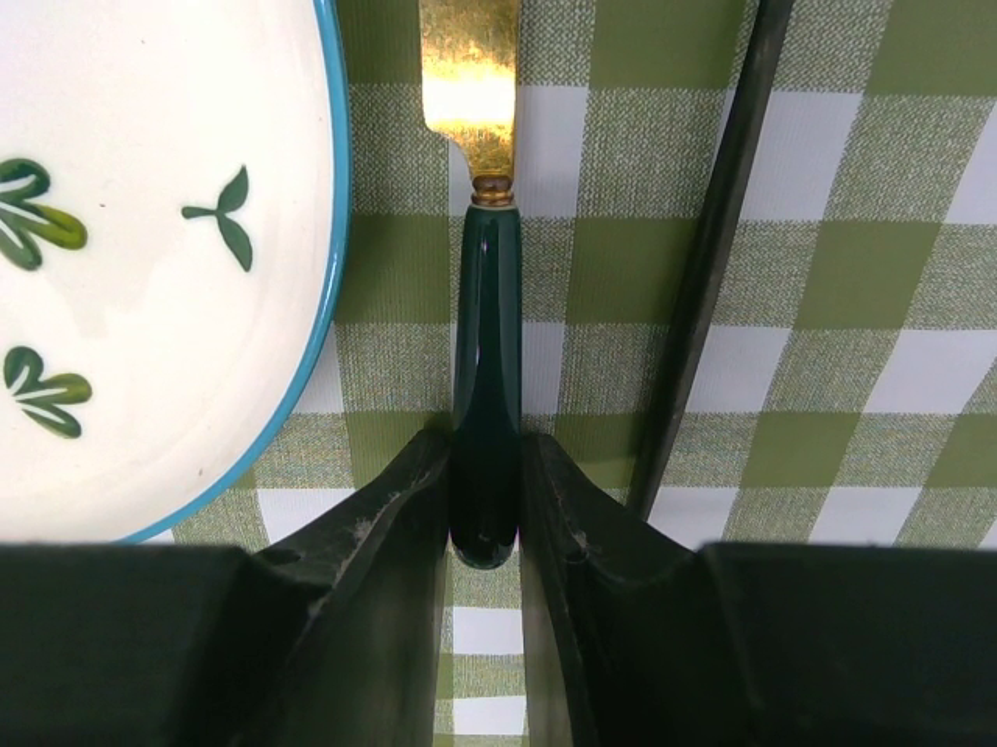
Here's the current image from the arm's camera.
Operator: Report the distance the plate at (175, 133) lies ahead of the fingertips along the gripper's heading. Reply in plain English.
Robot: I'd say 0.6 in.
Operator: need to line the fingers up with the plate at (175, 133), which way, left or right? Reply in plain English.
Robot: The answer is left.
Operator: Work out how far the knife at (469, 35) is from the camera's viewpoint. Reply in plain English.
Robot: It's roughly 3.7 in from the lens.
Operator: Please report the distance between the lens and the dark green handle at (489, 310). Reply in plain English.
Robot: About 4.5 in from the camera.
